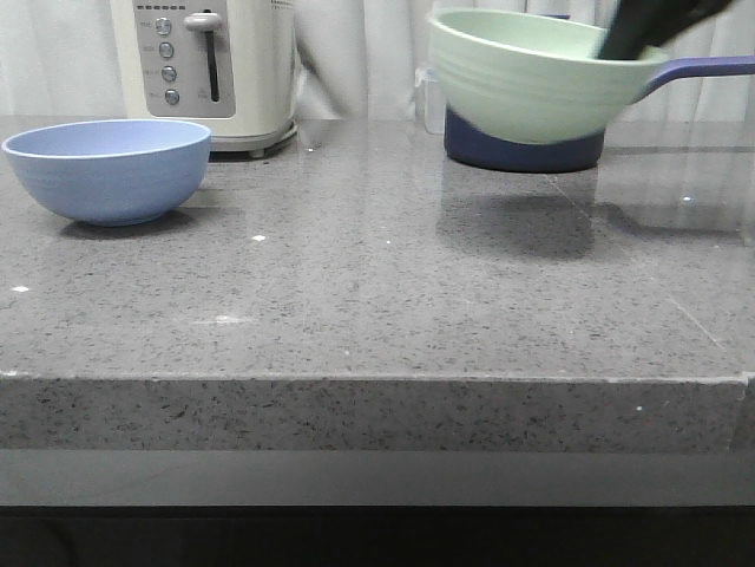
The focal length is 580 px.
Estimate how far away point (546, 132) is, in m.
0.318
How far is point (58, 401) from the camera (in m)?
0.248
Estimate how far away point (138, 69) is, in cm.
54.6
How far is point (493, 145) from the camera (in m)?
0.542
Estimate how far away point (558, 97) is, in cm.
29.9
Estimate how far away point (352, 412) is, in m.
0.250
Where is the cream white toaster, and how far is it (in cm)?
(225, 69), 54.4 cm
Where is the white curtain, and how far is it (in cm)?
(59, 58), 79.9 cm
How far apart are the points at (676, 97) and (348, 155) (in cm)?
48.9
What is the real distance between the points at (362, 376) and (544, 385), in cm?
7.7
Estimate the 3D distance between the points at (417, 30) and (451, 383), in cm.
71.7
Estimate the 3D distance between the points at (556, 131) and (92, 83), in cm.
72.6
